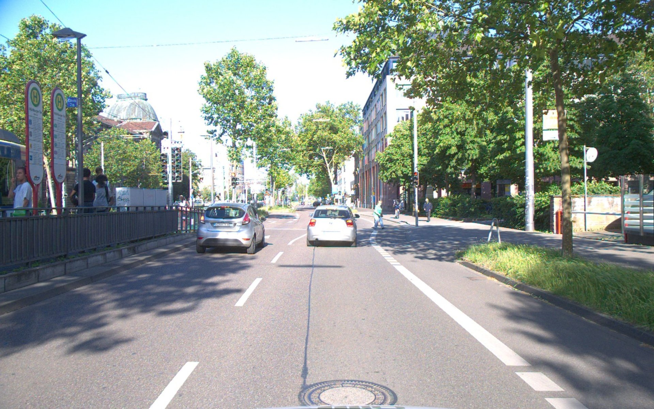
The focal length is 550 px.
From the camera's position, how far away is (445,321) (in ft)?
23.6

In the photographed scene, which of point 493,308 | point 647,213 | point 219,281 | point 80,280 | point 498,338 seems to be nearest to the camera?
point 498,338

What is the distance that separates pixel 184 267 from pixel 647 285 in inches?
368

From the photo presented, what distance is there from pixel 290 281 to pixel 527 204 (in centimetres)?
1820

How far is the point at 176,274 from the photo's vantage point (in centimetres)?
1154

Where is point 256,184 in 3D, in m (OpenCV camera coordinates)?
(-8.07, -1.70, 58.73)

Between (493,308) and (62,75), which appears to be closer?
(493,308)

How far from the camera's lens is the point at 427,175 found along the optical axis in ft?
179

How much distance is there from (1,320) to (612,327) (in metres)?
7.76

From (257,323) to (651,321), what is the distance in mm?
4747

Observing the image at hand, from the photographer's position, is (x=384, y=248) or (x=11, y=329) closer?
(x=11, y=329)

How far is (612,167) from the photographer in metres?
39.4

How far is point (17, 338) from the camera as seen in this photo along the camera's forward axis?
20.1 feet

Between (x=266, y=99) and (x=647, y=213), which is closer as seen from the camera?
(x=647, y=213)

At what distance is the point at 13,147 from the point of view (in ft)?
51.1

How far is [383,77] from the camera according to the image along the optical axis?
11.8m

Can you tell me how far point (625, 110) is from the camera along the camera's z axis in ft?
132

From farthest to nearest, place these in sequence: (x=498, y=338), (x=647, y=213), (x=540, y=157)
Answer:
(x=540, y=157) → (x=647, y=213) → (x=498, y=338)

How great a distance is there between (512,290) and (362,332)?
4486 millimetres

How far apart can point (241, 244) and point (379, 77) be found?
20.9ft

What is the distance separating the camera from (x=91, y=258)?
1129 centimetres

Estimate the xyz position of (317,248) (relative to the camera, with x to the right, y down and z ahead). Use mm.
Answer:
(-510, 1524, 18464)

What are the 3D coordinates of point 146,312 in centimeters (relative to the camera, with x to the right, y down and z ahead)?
(-259, 147, 766)
